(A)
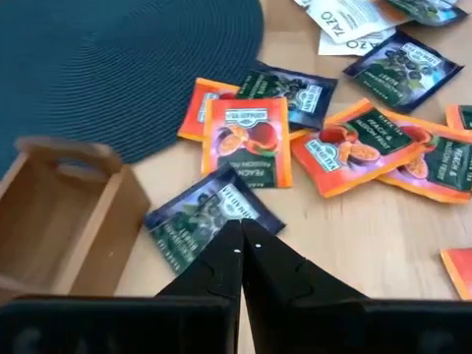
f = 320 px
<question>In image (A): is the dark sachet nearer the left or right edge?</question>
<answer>right</answer>
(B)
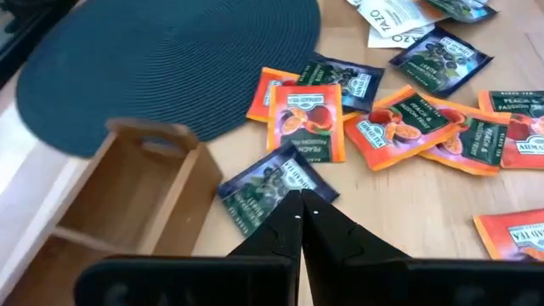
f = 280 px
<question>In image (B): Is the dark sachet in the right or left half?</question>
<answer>right</answer>
